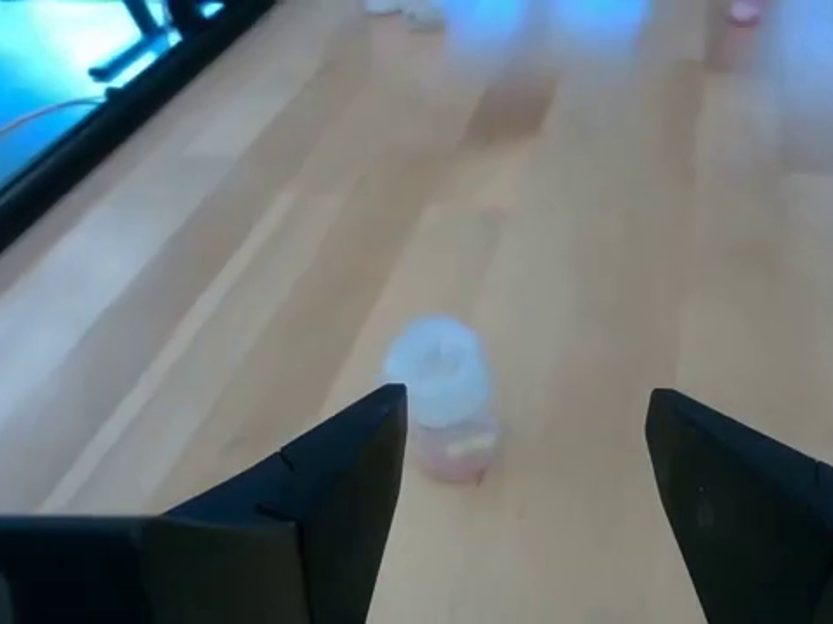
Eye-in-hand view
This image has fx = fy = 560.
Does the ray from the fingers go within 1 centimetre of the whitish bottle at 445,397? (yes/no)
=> no
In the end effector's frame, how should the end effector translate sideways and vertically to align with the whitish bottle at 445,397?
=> left by 2.1 centimetres, down by 2.9 centimetres
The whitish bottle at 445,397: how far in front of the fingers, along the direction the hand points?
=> 6.2 centimetres
